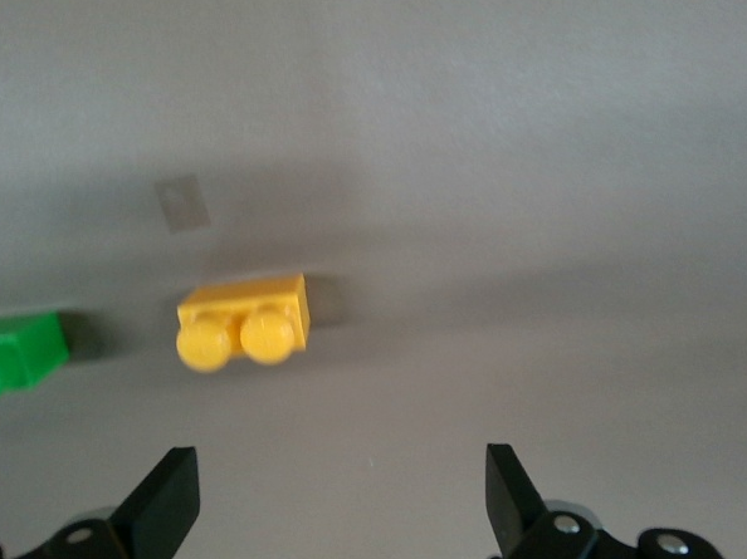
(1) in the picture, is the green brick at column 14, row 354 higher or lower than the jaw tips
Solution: Higher.
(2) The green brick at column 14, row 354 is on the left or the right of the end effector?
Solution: Left.
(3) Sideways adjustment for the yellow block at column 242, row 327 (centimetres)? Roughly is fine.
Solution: Left by 6 cm.
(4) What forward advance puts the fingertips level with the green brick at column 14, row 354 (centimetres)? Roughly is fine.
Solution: 9 cm.
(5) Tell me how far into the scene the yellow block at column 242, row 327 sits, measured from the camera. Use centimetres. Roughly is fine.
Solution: 26 cm.
